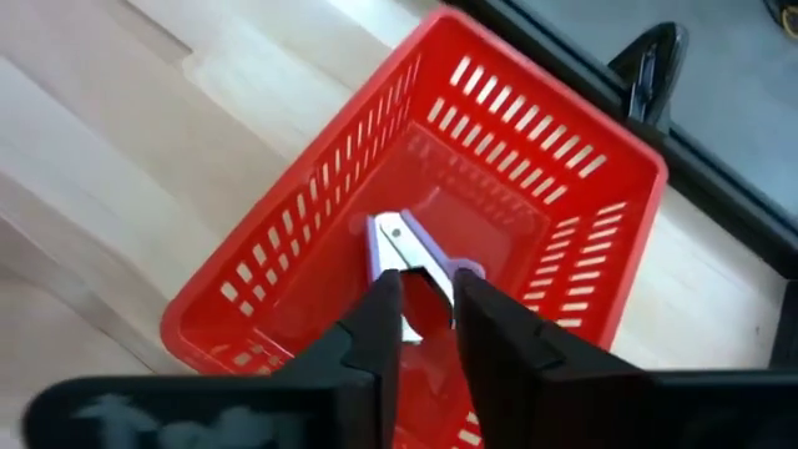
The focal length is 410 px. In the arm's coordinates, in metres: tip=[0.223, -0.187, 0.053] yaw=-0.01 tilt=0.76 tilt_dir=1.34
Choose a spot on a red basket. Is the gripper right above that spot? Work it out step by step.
Red basket: pixel (464, 142)
Going straight down, the gripper lands at: (389, 325)
Gap right in the image ≈ 0.035 m
Gap up in the image ≈ 0.087 m
Image right, in the arm's axes = (cos(yaw), sin(yaw)) = (cos(-0.01), sin(-0.01)) = (1.000, -0.010)
Image up, in the arm's axes = (-sin(yaw), cos(yaw)) = (0.010, 1.000)
Move = gap right · image right + gap up · image up = 0.035 · (1.000, -0.010) + 0.087 · (0.010, 1.000) = (0.036, 0.087) m
New position = tip + move = (0.223, -0.187) + (0.036, 0.087) = (0.259, -0.100) m
Length of the move = √(0.036² + 0.087²) = 0.094 m
Lined up (within 0.02 m)? 0.094 ≥ 0.02, so no
